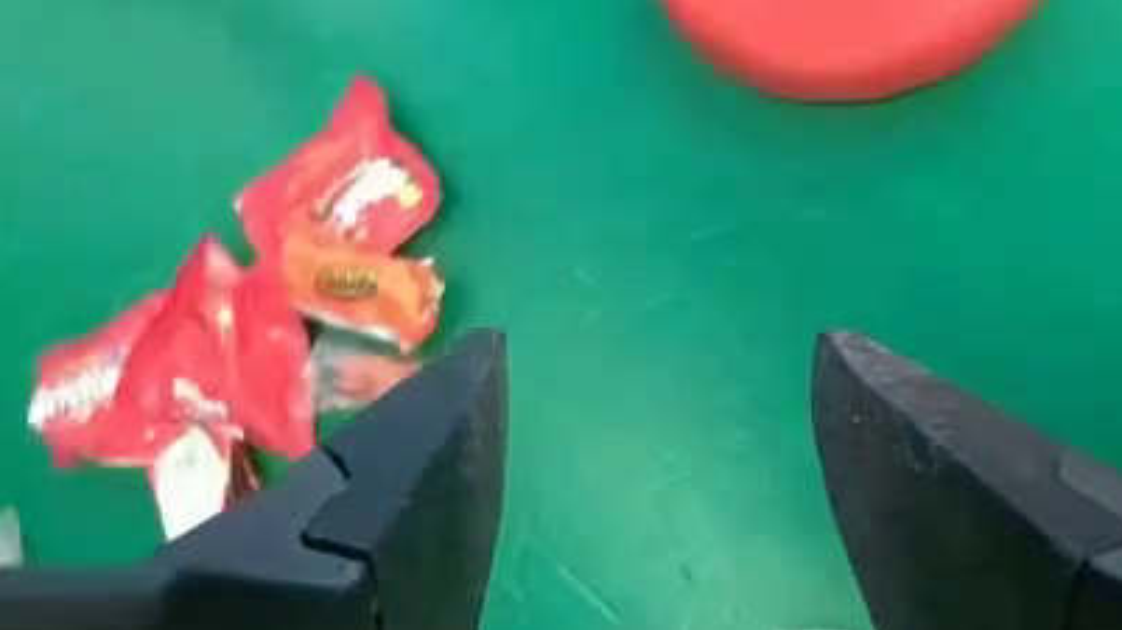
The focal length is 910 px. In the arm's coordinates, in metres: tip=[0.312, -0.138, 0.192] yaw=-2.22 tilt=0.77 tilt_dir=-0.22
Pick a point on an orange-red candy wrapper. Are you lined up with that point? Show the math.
Orange-red candy wrapper: pixel (351, 194)
Going straight down, the gripper lands at: (864, 478)
Error right in the image ≈ -0.183 m
Error up in the image ≈ 0.111 m
Image right, in the arm's axes = (cos(yaw), sin(yaw)) = (cos(-2.22), sin(-2.22)) = (-0.605, -0.797)
Image up, in the arm's axes = (-sin(yaw), cos(yaw)) = (0.797, -0.605)
Move = error right × image right + error up × image up = -0.183 × (-0.605, -0.797) + 0.111 × (0.797, -0.605) = (0.199, 0.079) m
Goal = tip + move = (0.312, -0.138) + (0.199, 0.079) = (0.511, -0.059) m
Distance to move = √(0.199² + 0.079²) = 0.214 m
Lined up (within 0.02 m)? 0.214 ≥ 0.02, so no
